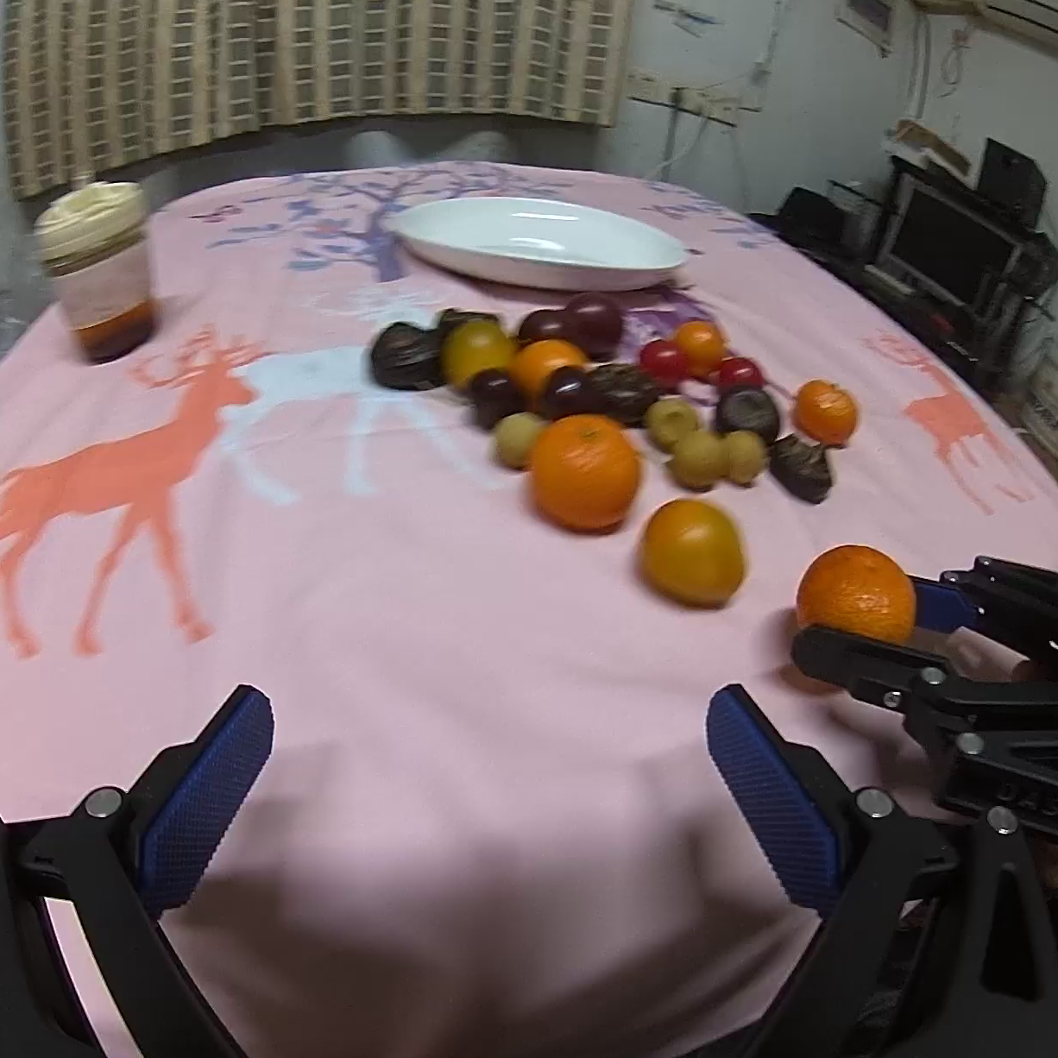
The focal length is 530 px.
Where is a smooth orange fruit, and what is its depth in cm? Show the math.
Pixel: (583, 464)
Endpoints: (585, 414), (585, 531)
Size in the image = 531 - 414 = 117 px
Actual size ≈ 4.4 cm
Depth = focal length * actual size / size in the image = 530 * 4.4 / 117 = 19.9 cm
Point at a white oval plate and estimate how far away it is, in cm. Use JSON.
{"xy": [531, 242], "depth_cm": 44.6}
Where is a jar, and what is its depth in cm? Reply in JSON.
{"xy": [90, 235], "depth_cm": 21.8}
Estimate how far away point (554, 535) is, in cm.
20.3
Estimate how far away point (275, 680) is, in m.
0.152
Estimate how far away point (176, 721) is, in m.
0.141
